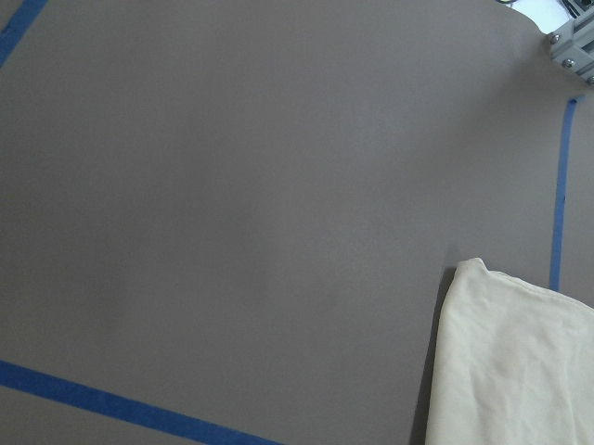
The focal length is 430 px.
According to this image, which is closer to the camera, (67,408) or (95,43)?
(67,408)

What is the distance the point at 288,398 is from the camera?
9.42 inches

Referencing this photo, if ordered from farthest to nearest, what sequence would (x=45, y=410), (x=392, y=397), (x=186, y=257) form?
(x=392, y=397), (x=186, y=257), (x=45, y=410)

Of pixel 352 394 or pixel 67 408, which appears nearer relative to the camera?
pixel 67 408

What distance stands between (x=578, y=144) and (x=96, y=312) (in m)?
0.407

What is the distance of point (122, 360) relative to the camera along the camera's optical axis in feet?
0.708

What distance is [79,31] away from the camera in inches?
9.87

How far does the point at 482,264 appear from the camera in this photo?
1.010ft

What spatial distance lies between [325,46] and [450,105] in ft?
0.361

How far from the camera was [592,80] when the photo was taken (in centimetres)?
40.0

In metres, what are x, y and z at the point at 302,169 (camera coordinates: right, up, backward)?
(0.003, 0.036, -0.279)

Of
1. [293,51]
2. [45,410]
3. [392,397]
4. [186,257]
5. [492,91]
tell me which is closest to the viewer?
[45,410]

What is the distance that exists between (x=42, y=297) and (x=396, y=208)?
217 mm

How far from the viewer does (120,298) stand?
0.730ft

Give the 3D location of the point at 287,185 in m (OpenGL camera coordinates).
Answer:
(-0.006, 0.025, -0.272)

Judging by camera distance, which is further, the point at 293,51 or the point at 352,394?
the point at 293,51

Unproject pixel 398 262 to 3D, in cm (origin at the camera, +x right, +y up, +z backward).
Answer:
(6.7, -2.5, -28.7)

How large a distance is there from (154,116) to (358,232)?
14.5cm

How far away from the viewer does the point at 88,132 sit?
23.8 centimetres

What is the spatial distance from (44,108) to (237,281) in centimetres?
14.1

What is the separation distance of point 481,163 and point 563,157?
0.312ft

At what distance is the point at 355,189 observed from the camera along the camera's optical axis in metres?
0.290

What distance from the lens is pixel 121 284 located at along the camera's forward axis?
22.4 cm
